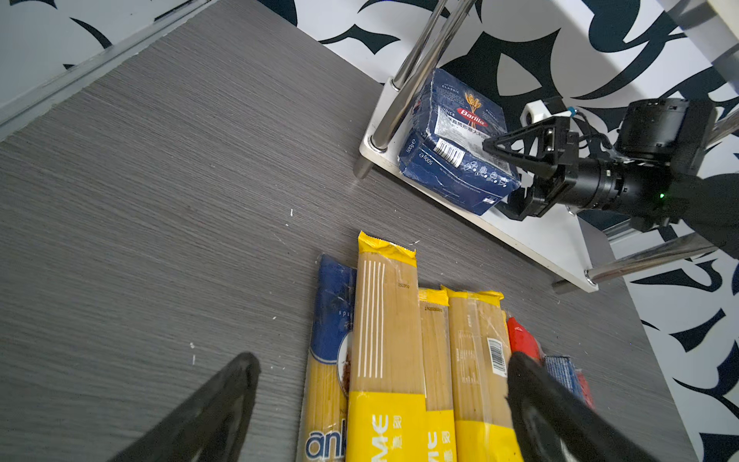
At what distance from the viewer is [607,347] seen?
20.47 inches

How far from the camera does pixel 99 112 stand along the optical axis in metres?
0.275

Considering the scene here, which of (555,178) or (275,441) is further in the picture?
(555,178)

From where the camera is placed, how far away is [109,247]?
230 mm

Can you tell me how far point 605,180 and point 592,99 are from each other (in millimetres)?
396

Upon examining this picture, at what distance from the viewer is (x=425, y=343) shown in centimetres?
30.3

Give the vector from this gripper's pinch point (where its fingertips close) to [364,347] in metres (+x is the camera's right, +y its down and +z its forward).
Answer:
(-0.013, 0.064, 0.156)

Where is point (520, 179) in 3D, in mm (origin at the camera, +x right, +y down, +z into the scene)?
(195, -52, 358)

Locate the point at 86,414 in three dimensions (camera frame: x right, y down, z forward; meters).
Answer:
(-0.207, 0.128, 0.184)

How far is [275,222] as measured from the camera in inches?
12.30

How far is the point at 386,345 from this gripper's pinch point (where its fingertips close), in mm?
181

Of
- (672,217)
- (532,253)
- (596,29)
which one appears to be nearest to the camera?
(672,217)

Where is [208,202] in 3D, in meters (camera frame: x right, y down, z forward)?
(-0.189, -0.019, 0.286)

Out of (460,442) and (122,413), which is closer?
(122,413)

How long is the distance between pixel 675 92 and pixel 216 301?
882mm

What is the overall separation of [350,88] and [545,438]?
21.18 inches

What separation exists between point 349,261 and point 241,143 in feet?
0.666

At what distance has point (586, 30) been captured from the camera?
1.583ft

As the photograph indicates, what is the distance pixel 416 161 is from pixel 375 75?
1.194 feet

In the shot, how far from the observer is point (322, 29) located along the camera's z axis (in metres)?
0.542

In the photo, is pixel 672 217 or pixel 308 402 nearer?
pixel 308 402

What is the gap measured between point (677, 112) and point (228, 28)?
606 mm

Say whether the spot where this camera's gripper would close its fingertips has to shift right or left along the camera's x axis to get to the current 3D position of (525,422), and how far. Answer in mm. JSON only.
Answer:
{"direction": "right", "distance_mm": 45}

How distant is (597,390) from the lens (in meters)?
0.448

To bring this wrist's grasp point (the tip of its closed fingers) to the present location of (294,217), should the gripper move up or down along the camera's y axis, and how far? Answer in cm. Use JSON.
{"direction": "up", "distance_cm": 5.5}

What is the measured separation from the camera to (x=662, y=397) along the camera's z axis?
53.2 cm

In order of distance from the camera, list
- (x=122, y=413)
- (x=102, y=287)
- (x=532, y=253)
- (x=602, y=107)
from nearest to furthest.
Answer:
1. (x=122, y=413)
2. (x=102, y=287)
3. (x=532, y=253)
4. (x=602, y=107)
